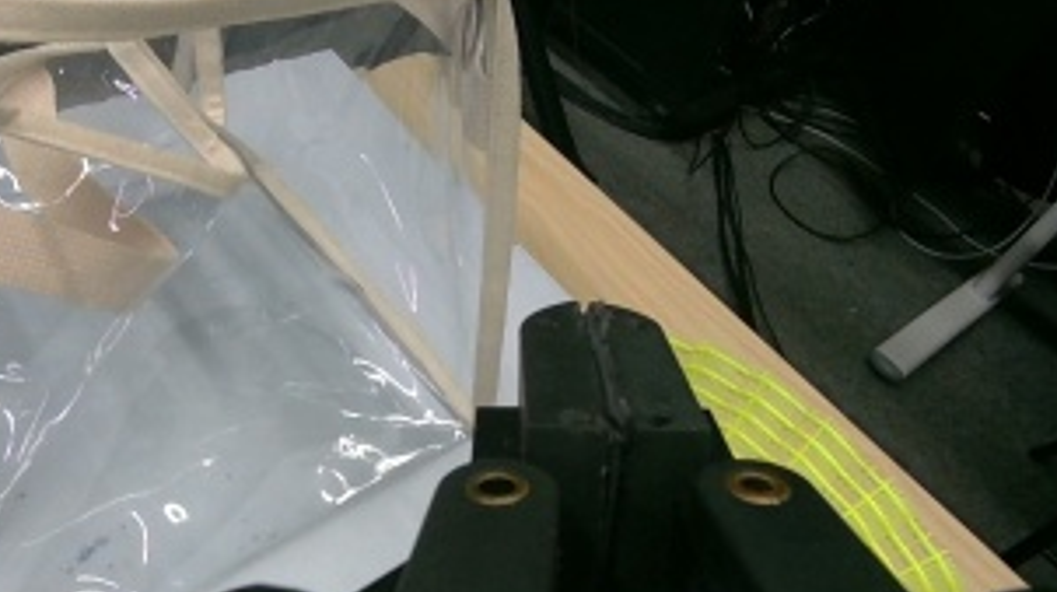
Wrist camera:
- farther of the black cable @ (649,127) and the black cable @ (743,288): The black cable @ (649,127)
